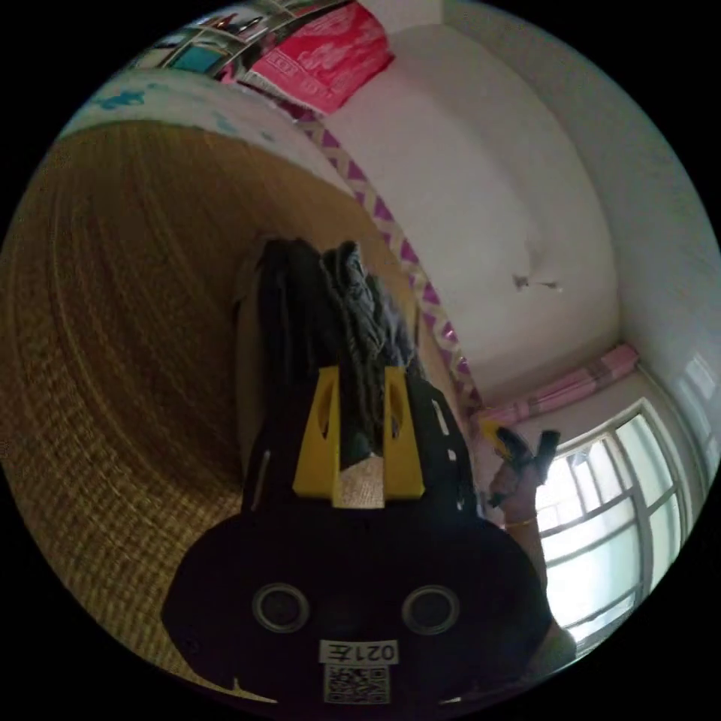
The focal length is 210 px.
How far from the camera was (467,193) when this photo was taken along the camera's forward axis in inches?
50.87

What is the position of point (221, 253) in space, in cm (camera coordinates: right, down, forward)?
(-23.7, -18.7, 27.8)

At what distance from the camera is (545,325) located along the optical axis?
1.678m

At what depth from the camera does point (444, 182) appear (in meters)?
1.300

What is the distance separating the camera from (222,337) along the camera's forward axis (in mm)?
245

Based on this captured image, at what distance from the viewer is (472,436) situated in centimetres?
212.1

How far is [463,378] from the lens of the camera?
2.245 meters

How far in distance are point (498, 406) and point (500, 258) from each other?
1.516 meters

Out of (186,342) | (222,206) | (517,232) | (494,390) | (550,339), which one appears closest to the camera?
(186,342)

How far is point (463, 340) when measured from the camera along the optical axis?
2.027 m

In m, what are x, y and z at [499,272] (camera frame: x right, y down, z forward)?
(1.211, -0.842, 1.575)

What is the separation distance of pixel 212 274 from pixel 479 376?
8.113ft

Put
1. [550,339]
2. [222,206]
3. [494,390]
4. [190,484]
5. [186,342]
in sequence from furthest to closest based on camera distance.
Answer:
[494,390], [550,339], [222,206], [186,342], [190,484]

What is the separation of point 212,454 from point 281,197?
0.699 meters

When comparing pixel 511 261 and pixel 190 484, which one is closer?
pixel 190 484

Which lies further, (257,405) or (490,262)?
(490,262)

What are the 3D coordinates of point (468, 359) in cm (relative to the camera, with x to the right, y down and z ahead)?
(110.4, -7.3, 211.8)

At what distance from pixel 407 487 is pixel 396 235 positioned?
79.35 inches

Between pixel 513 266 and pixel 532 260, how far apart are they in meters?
0.209

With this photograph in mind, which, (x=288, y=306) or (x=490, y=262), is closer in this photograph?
(x=288, y=306)

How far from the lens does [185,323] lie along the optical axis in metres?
0.203

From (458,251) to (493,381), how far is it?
146.6 cm

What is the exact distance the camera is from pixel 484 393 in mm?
2276
